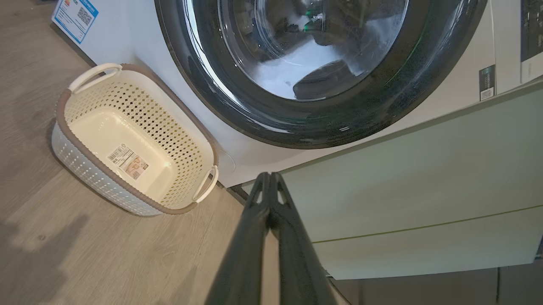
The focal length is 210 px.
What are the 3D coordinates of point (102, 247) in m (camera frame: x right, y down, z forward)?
(-0.325, 0.194, 0.385)

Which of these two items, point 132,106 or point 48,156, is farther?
point 132,106

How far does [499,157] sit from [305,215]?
0.515 meters

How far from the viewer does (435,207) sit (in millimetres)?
562

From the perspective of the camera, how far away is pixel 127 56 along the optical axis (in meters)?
0.433

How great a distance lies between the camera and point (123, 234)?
0.421m

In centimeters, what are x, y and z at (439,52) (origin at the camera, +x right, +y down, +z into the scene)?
(25.9, -14.6, 30.4)

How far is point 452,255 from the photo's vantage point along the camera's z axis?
0.701 m

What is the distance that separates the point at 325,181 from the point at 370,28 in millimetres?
377

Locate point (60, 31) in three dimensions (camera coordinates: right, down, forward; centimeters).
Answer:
(-48.2, -26.7, 44.0)

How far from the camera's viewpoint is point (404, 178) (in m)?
0.512

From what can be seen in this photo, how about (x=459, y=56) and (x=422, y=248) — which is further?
(x=422, y=248)

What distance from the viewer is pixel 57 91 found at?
408mm

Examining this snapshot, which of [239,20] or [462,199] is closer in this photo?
[239,20]

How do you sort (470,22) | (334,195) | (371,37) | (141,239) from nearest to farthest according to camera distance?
1. (470,22)
2. (371,37)
3. (141,239)
4. (334,195)

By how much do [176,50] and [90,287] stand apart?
17.87 inches

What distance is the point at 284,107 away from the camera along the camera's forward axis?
0.417 meters

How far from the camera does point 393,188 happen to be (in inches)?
21.31

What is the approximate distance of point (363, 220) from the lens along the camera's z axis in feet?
2.197

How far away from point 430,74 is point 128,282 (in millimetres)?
671

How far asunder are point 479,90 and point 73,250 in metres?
0.771

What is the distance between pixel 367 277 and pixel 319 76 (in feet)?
3.375

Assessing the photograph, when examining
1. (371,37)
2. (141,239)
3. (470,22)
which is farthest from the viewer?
(141,239)
